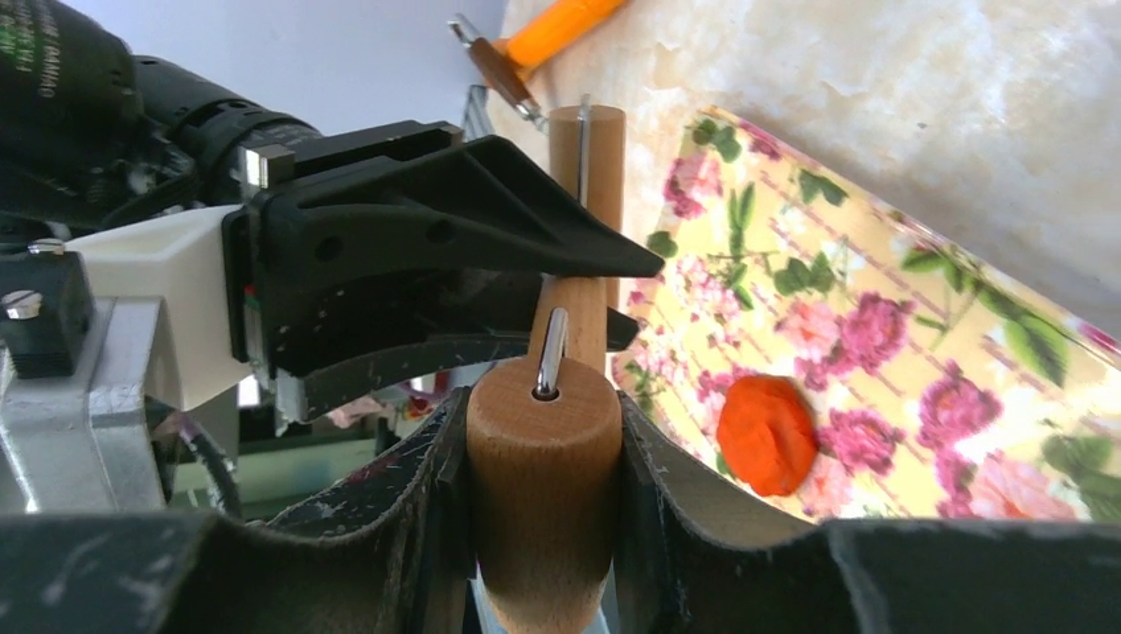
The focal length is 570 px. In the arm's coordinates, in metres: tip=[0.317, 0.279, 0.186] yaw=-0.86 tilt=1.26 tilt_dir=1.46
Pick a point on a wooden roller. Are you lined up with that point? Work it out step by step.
Wooden roller: at (542, 436)
Where the gripper would land if it went straight down: (935, 358)
Offset right in the picture ≈ 0.044 m (measured in the arm's xy plane; from this camera angle, the point appears left of the landing spot)
Offset up in the picture ≈ 0.005 m (measured in the arm's xy plane; from this camera angle, the point appears below the landing spot)
Picture right, in the arm's axes = (cos(yaw), sin(yaw)) = (cos(-0.86), sin(-0.86)) = (0.652, -0.758)
Picture up, in the arm's axes = (-sin(yaw), cos(yaw)) = (0.758, 0.652)
Move = offset right × picture right + offset up × picture up = 0.044 × (0.652, -0.758) + 0.005 × (0.758, 0.652) = (0.032, -0.030) m
Goal = tip + move = (0.317, 0.279) + (0.032, -0.030) = (0.349, 0.249) m
Distance to move = √(0.032² + (-0.030)²) = 0.044 m
Lined up (within 0.02 m)? 0.044 ≥ 0.02, so no
